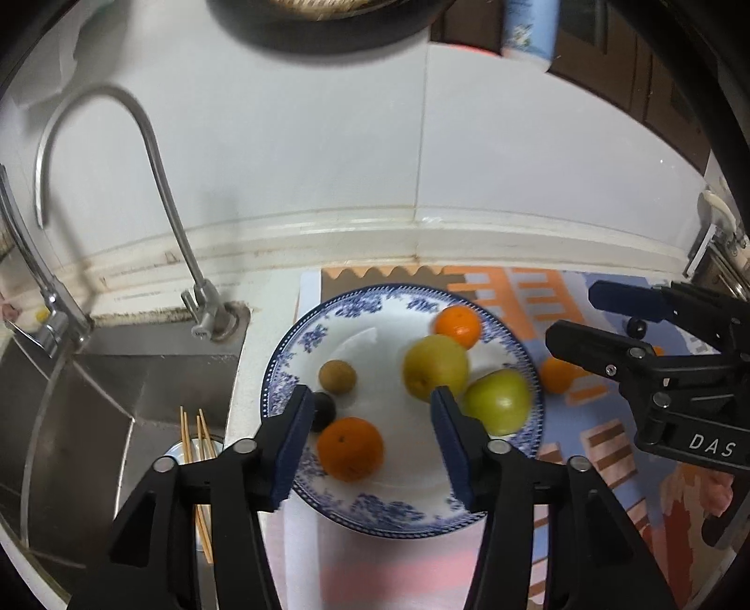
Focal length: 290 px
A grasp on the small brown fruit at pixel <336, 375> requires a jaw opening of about 3 cm.
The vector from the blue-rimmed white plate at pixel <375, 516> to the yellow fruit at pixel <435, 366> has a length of 10 cm.
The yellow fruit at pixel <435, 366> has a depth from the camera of 18 cm.
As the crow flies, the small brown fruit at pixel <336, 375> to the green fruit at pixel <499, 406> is 11 cm.
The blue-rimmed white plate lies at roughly 14 cm from the camera.
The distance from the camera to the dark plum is 18 cm.
